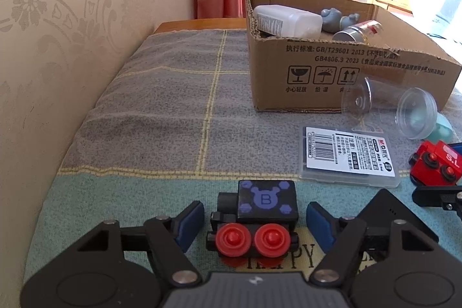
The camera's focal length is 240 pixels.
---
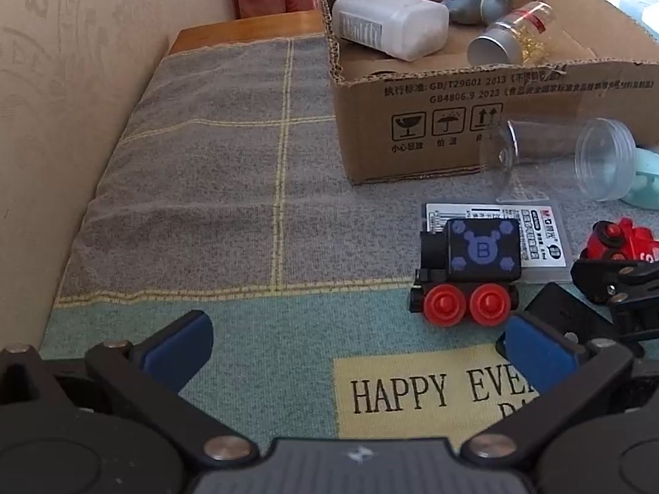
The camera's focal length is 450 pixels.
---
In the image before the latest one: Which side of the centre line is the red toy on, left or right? Right
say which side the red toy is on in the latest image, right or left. Right
